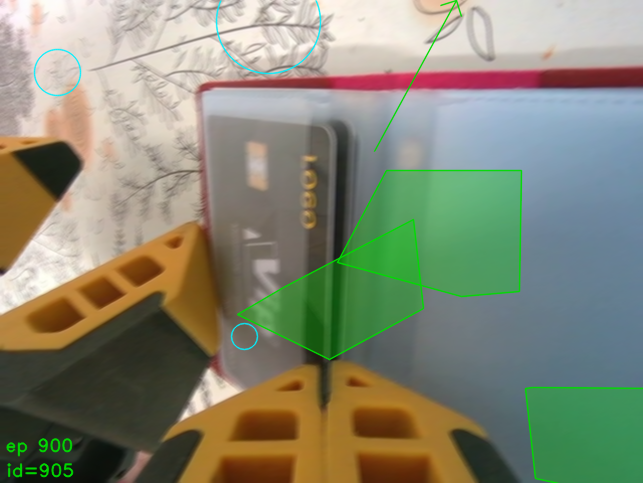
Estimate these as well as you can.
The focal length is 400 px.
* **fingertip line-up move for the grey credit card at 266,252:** 16 millimeters left and 22 millimeters up
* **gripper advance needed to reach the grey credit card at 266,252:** 26 millimeters
